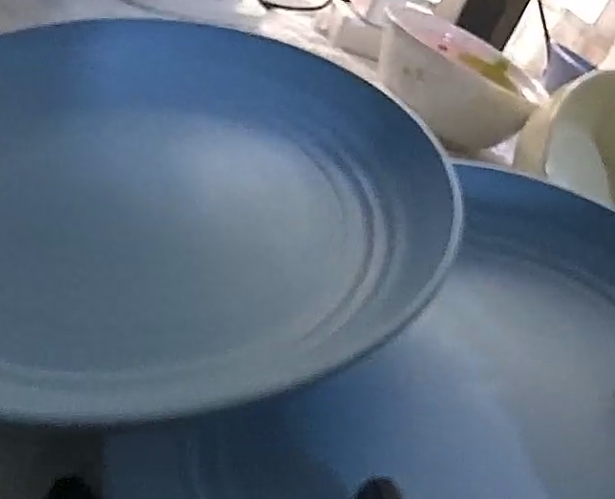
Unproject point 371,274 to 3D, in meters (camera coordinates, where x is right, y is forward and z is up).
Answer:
(0.018, 0.162, -0.007)

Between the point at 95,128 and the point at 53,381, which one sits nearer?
the point at 53,381

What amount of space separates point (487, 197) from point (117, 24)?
0.508 ft

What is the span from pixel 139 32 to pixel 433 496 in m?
0.196

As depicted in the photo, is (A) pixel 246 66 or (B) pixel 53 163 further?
(A) pixel 246 66

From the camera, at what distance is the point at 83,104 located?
20.6cm

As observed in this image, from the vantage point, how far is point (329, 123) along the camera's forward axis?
0.688 ft

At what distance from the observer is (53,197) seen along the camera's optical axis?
0.172 meters

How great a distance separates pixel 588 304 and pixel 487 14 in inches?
13.21

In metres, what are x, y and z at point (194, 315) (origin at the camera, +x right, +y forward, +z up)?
(-0.030, 0.152, -0.017)

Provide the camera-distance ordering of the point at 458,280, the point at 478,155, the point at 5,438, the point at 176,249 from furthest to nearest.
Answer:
the point at 478,155, the point at 458,280, the point at 176,249, the point at 5,438

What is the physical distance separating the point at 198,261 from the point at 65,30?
116 mm

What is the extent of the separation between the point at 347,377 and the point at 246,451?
0.134 ft

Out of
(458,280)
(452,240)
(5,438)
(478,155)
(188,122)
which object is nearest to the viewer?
(5,438)

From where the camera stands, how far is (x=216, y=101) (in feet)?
0.730

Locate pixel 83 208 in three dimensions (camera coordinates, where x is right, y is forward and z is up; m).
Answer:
(-0.069, 0.172, 0.014)

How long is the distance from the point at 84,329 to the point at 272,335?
4.8 centimetres

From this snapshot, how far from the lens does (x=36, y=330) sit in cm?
13.2

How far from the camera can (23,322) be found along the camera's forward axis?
0.133 meters

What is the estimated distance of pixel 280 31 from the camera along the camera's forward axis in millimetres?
399

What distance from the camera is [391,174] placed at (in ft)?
0.614

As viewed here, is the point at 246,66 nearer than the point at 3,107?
No

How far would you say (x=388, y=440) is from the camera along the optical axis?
14.0cm
